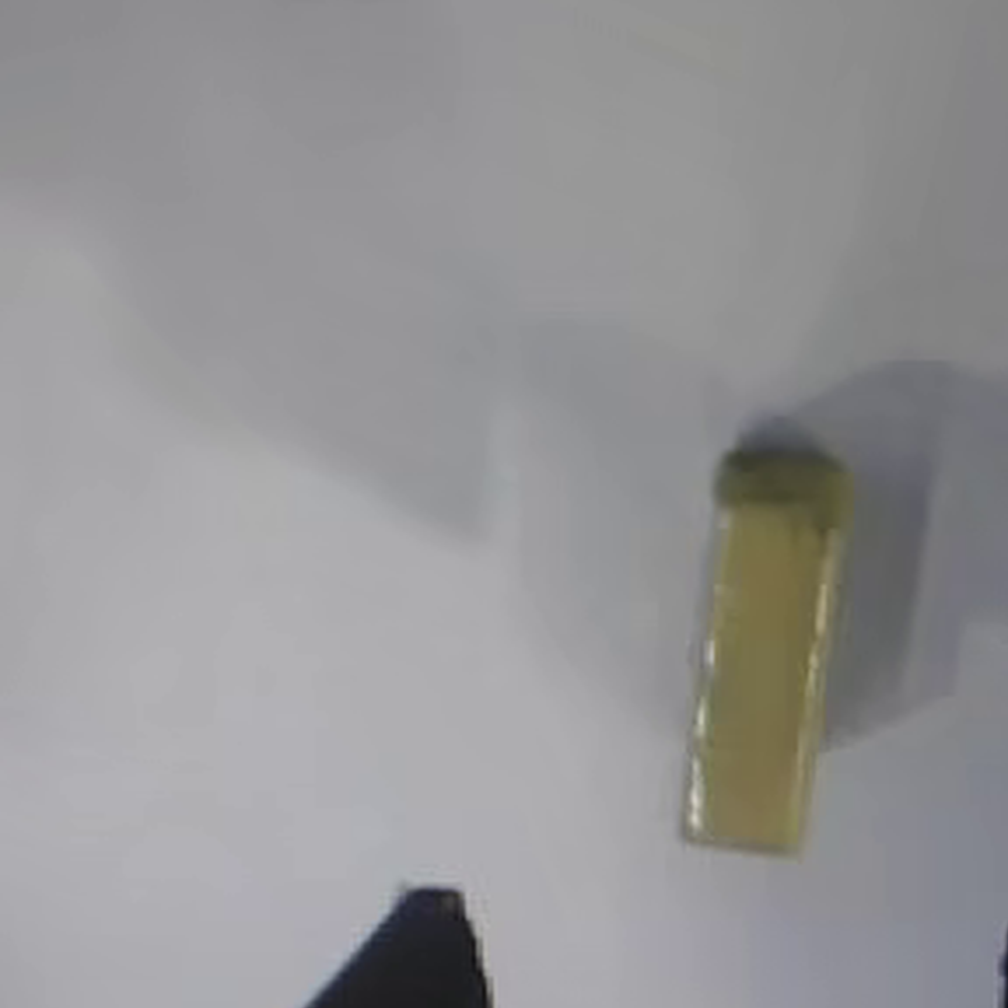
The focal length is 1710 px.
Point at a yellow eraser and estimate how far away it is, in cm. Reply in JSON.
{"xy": [785, 502], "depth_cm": 14.7}
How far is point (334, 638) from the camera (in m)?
0.178
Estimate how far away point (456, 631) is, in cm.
17.6
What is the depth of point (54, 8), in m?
0.163
